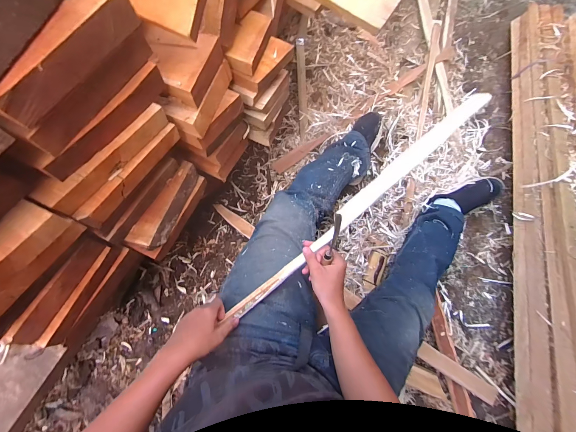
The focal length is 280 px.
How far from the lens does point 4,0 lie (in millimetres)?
252

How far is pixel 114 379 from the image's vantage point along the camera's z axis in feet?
2.27

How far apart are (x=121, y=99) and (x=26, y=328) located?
14.99 inches

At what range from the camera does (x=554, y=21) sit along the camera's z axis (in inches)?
39.27

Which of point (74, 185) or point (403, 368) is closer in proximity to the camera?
point (74, 185)

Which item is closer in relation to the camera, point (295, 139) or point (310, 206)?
point (310, 206)

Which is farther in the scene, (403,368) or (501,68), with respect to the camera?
(501,68)

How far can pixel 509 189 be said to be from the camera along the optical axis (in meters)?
0.93

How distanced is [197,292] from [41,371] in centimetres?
36.6

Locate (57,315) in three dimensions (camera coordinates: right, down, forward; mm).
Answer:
(-388, 168, 467)

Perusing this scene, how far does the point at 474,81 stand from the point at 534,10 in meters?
0.27

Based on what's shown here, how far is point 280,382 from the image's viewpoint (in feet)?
1.29

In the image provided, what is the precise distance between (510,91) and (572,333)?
851 mm

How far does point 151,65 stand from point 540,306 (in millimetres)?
1015

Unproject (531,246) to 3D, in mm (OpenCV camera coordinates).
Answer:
(687, 85, 780)

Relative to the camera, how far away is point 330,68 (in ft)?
3.49

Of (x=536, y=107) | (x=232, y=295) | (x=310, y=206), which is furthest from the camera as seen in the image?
(x=536, y=107)

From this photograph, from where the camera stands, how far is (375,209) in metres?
0.96

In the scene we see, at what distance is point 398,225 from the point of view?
36.71 inches

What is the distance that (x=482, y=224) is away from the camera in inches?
37.00

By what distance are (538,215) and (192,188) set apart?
95.2 cm

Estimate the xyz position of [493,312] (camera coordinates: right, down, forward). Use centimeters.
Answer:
(61.6, 29.2, 83.2)

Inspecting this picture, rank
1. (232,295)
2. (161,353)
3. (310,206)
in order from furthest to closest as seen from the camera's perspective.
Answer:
(310,206), (232,295), (161,353)
